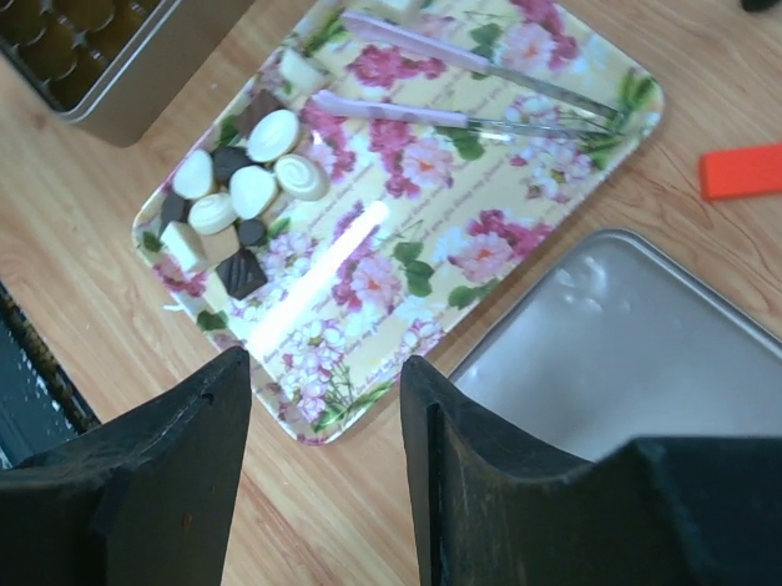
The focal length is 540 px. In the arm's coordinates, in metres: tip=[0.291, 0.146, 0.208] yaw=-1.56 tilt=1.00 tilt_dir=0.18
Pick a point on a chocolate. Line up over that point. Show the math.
Chocolate: pixel (238, 271)
Going straight down, the gripper lands at: (418, 354)
Gap right in the image ~ -0.114 m
Gap up in the image ~ 0.055 m
Image right, in the arm's axes = (cos(yaw), sin(yaw)) = (cos(-1.56), sin(-1.56)) = (0.011, -1.000)
Image up, in the arm's axes = (-sin(yaw), cos(yaw)) = (1.000, 0.011)
Move = gap right * image right + gap up * image up = -0.114 * (0.011, -1.000) + 0.055 * (1.000, 0.011) = (0.054, 0.115) m
Target = tip + move = (0.291, 0.146) + (0.054, 0.115) = (0.345, 0.261) m
Length of the move = sqrt(0.054**2 + 0.115**2) = 0.127 m
Lined up already (within 0.02 m)? 0.127 >= 0.02, so no
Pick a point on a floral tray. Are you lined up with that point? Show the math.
Floral tray: pixel (384, 256)
Going straight down, the gripper lands at: (418, 354)
Gap right in the image ~ -0.019 m
Gap up in the image ~ 0.062 m
Image right, in the arm's axes = (cos(yaw), sin(yaw)) = (cos(-1.56), sin(-1.56)) = (0.011, -1.000)
Image up, in the arm's axes = (-sin(yaw), cos(yaw)) = (1.000, 0.011)
Move = gap right * image right + gap up * image up = -0.019 * (0.011, -1.000) + 0.062 * (1.000, 0.011) = (0.062, 0.020) m
Target = tip + move = (0.291, 0.146) + (0.062, 0.020) = (0.353, 0.166) m
Length of the move = sqrt(0.062**2 + 0.020**2) = 0.065 m
Lined up (within 0.02 m)? 0.065 >= 0.02, so no
